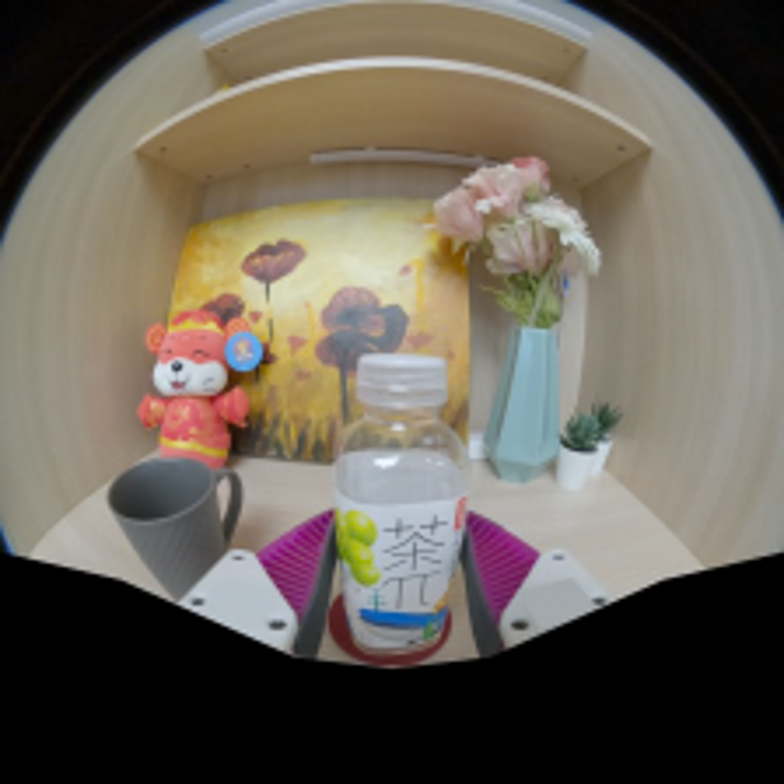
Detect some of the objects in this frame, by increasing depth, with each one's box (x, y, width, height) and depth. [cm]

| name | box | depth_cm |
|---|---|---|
| gray mug | [108, 458, 134, 140] | 17.6 |
| pink flower bouquet | [434, 158, 168, 171] | 29.9 |
| red plush toy | [136, 312, 126, 157] | 32.7 |
| light blue vase | [483, 326, 77, 157] | 34.7 |
| small potted succulent | [556, 413, 46, 77] | 34.8 |
| small potted succulent | [592, 402, 31, 74] | 36.3 |
| yellow flower painting | [172, 200, 297, 262] | 40.8 |

